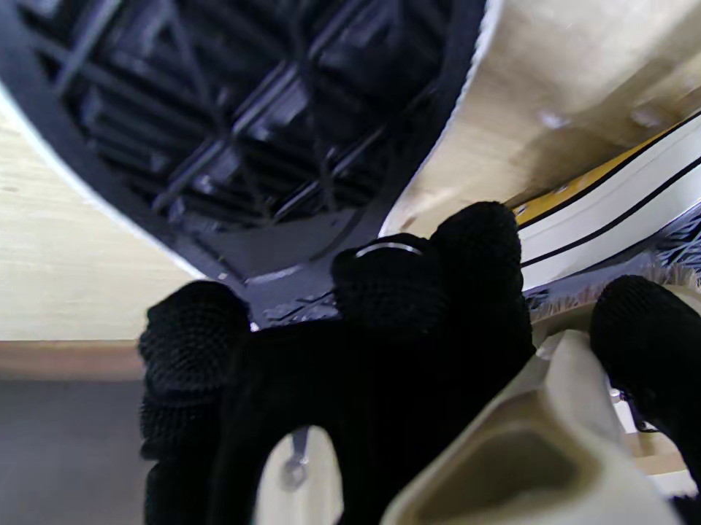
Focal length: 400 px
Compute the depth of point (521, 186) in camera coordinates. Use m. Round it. 0.20 metres, roughly.
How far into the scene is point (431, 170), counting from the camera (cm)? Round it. 18 centimetres from the camera.
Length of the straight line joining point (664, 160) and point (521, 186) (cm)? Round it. Around 7 centimetres, point to point.
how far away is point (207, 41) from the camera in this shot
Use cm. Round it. Point (207, 41) sits about 6 centimetres away.
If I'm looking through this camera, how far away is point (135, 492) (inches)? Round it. Estimated at 15 inches.
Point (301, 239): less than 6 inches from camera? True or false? true
